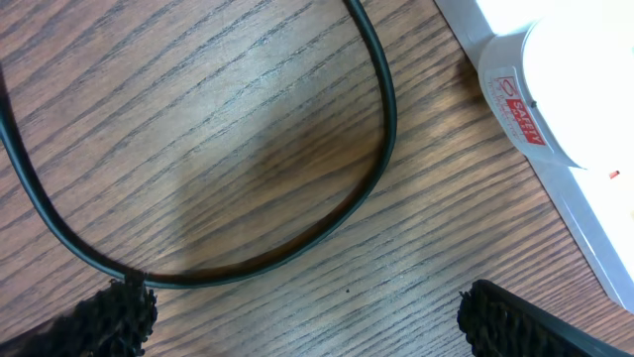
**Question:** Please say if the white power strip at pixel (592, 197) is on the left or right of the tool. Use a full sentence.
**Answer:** To grasp the white power strip at pixel (592, 197), the jaws have to slide right.

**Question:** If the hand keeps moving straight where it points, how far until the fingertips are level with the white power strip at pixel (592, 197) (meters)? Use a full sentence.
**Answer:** The approach-axis offset between the TCP and the white power strip at pixel (592, 197) is 0.037 meters.

